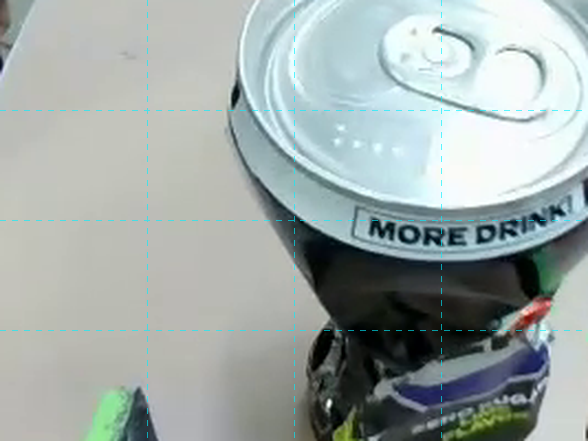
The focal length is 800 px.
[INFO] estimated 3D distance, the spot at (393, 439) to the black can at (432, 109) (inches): 3.4
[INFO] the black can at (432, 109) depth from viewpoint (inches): 3.9
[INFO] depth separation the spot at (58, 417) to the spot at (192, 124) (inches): 2.3
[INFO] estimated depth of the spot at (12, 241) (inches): 9.6
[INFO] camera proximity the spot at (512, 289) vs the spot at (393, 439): spot at (512, 289)
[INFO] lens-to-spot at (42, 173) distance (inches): 10.2
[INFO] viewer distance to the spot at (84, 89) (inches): 11.0
